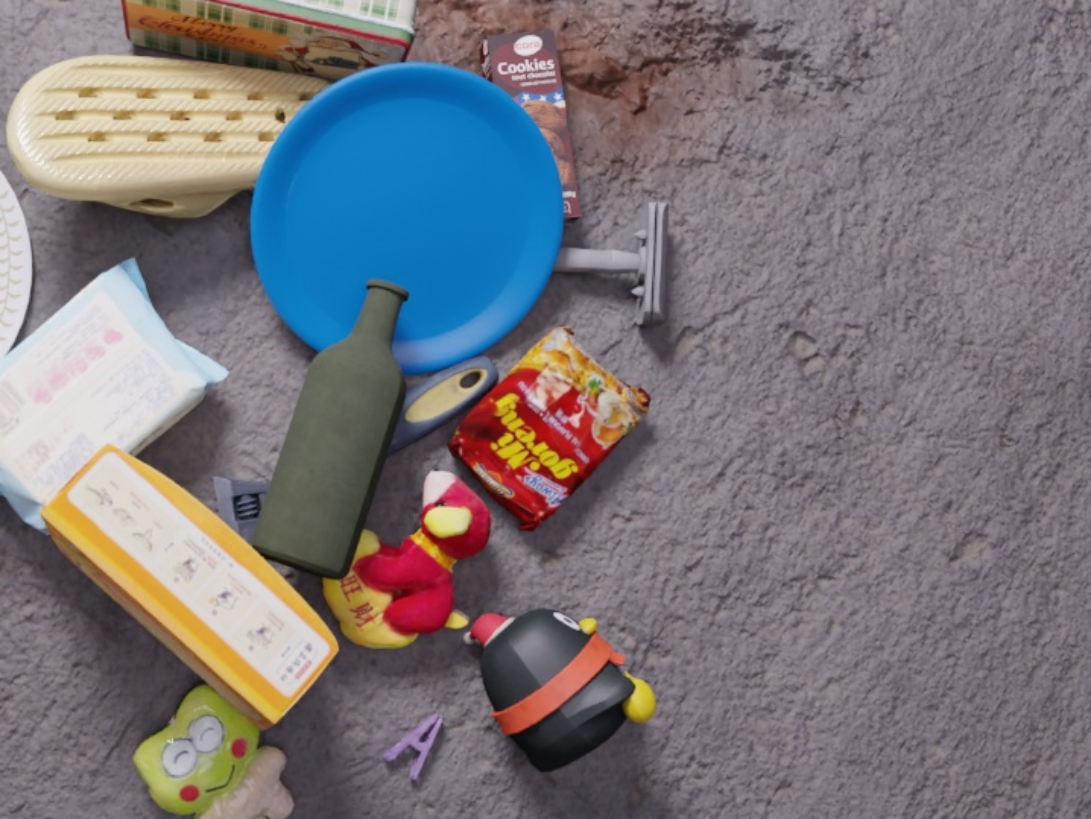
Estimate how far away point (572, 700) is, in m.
0.926
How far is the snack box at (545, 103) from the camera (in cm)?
103.4
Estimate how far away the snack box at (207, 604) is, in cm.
91.5
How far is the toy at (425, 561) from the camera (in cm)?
99.1
